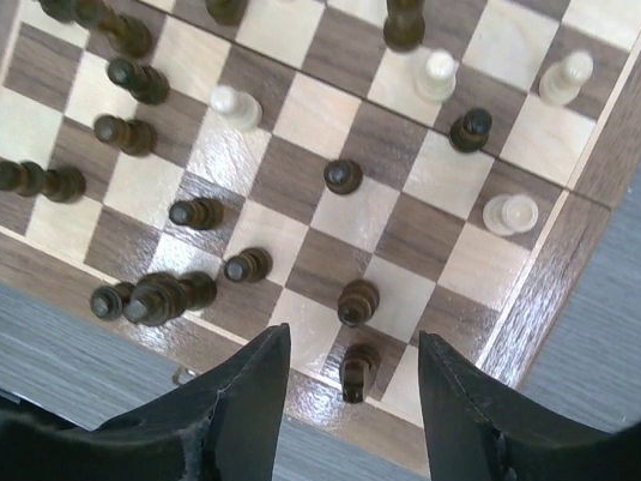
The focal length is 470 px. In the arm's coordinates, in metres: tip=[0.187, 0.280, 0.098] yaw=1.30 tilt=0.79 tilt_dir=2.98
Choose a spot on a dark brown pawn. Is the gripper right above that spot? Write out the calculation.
Dark brown pawn: pixel (360, 299)
Where the gripper would land: (359, 330)
Offset right in the picture ≈ -0.001 m
Offset up in the picture ≈ 0.011 m
Picture right, in the arm's axes = (cos(yaw), sin(yaw)) = (cos(1.30), sin(1.30)) = (0.267, 0.964)
Picture up, in the arm's axes = (-sin(yaw), cos(yaw)) = (-0.964, 0.267)
Move = offset right · picture right + offset up · picture up = -0.001 · (0.267, 0.964) + 0.011 · (-0.964, 0.267) = (-0.011, 0.002) m
New position = tip + move = (0.187, 0.280) + (-0.011, 0.002) = (0.176, 0.282) m
Distance to move = √((-0.011)² + 0.002²) = 0.011 m
Lined up (within 0.02 m)? 0.011 < 0.02, so yes
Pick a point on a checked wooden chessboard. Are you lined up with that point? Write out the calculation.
Checked wooden chessboard: pixel (338, 96)
Where the gripper would land: (359, 330)
Offset right in the picture ≈ -0.014 m
Offset up in the picture ≈ 0.094 m
Picture right, in the arm's axes = (cos(yaw), sin(yaw)) = (cos(1.30), sin(1.30)) = (0.267, 0.964)
Picture up, in the arm's axes = (-sin(yaw), cos(yaw)) = (-0.964, 0.267)
Move = offset right · picture right + offset up · picture up = -0.014 · (0.267, 0.964) + 0.094 · (-0.964, 0.267) = (-0.094, 0.012) m
New position = tip + move = (0.187, 0.280) + (-0.094, 0.012) = (0.093, 0.292) m
Distance to move = √((-0.094)² + 0.012²) = 0.095 m
Lined up (within 0.02 m)? 0.095 ≥ 0.02, so no
